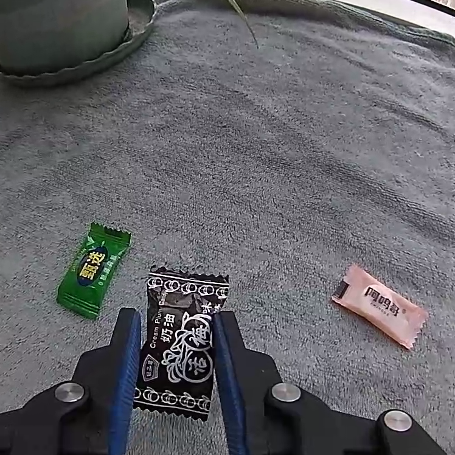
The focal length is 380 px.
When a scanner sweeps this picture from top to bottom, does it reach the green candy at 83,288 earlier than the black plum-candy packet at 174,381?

yes

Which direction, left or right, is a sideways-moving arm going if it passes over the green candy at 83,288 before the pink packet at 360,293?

right

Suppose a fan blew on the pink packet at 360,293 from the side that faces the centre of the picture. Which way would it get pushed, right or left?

right

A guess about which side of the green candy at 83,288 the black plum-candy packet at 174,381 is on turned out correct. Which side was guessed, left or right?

right

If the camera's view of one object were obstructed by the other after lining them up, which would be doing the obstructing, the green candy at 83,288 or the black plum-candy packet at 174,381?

the black plum-candy packet

